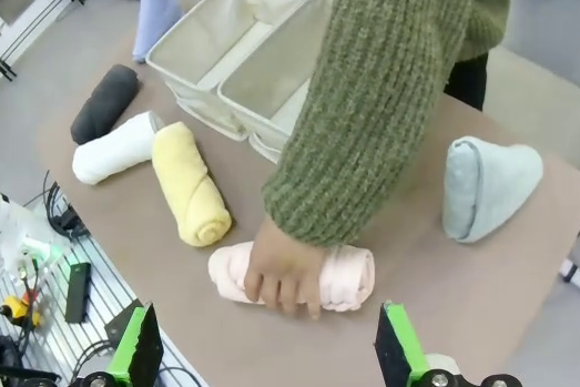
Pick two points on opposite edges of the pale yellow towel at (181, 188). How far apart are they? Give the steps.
Actual size ≈ 7.8 cm
Opposite edges: (165, 196), (209, 176)
Apparent size = √((209 − 165)² + (196 − 176)²) = 48 px
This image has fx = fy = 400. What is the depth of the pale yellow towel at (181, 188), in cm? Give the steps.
Depth = focal length × actual size ÷ apparent size = 400 × 7.8 ÷ 48 = 65.0 cm
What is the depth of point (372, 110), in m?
0.342
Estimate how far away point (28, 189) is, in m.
2.348
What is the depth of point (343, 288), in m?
0.461
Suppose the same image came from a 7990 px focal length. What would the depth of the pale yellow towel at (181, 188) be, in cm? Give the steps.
Depth = focal length × actual size ÷ apparent size = 7990 × 7.8 ÷ 48 = 1298.4 cm
